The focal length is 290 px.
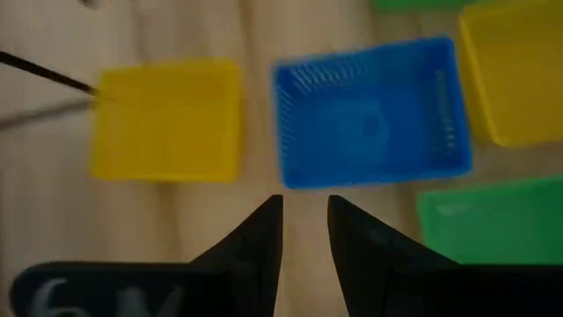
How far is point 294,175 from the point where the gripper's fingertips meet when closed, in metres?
0.151

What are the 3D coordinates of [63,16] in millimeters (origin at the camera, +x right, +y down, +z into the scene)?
(-270, -178, 347)

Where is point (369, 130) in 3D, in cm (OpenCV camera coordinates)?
(8.5, -3.0, 28.2)

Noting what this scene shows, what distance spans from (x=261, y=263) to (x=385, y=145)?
0.806 feet

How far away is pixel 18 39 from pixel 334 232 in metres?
0.472

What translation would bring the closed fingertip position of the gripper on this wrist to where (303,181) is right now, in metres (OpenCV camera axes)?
(0.007, -0.002, 0.135)

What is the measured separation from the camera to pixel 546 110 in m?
0.256

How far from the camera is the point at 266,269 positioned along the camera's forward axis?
2.48 inches

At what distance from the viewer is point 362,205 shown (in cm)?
28.2

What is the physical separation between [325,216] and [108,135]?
23.9 centimetres

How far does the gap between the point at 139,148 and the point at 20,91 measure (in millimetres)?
183

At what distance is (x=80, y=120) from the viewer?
13.20 inches

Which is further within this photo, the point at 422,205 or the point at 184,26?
the point at 184,26

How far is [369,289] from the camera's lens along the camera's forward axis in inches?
2.75

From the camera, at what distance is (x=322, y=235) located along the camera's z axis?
0.286 meters

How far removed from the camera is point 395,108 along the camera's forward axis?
27.9cm

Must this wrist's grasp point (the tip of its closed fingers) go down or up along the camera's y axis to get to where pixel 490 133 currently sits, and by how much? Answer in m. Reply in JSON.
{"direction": "up", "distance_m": 0.040}

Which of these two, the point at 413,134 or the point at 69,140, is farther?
the point at 69,140

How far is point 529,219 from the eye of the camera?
0.256 metres

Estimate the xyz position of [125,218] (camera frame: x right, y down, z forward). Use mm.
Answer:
(-178, 65, 319)

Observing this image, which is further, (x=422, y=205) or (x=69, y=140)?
(x=69, y=140)

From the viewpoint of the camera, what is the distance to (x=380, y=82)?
28.0 centimetres

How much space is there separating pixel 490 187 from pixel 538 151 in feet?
0.176

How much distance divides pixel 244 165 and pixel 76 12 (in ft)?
0.935

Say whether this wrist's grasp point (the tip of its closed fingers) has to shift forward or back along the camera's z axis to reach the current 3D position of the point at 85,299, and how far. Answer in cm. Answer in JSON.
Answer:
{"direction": "back", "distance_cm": 7.6}
